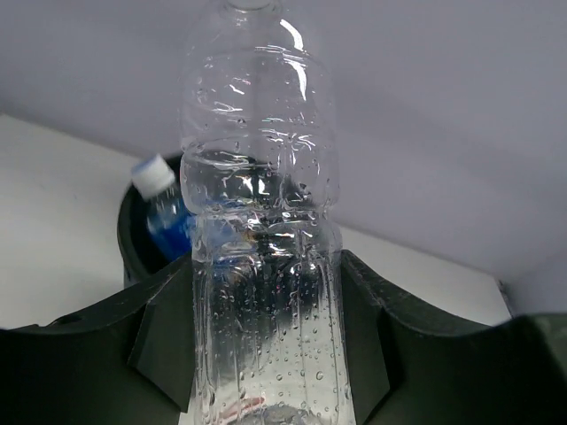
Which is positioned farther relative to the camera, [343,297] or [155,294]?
[343,297]

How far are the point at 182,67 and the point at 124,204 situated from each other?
1.040 feet

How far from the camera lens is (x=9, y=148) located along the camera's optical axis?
55.5 cm

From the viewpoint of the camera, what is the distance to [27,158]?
0.556m

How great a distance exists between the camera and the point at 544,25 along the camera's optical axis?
46.8 centimetres

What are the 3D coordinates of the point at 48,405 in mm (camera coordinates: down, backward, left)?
(28, -52, 36)

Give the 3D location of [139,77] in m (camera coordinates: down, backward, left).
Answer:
(-0.226, -0.555, 0.236)

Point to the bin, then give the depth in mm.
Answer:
(130,243), 265 mm

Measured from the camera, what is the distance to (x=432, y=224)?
2.410 feet

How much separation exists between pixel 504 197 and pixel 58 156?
0.822m

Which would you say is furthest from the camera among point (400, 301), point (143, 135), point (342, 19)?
point (143, 135)

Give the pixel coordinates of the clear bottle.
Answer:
(260, 266)

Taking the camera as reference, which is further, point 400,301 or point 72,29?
point 72,29

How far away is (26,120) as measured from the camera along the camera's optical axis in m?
0.612

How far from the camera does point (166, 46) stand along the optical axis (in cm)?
51.9

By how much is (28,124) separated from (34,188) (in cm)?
16.2

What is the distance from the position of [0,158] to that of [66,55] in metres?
0.192

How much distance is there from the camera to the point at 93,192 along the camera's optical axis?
0.563m

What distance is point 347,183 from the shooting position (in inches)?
26.61
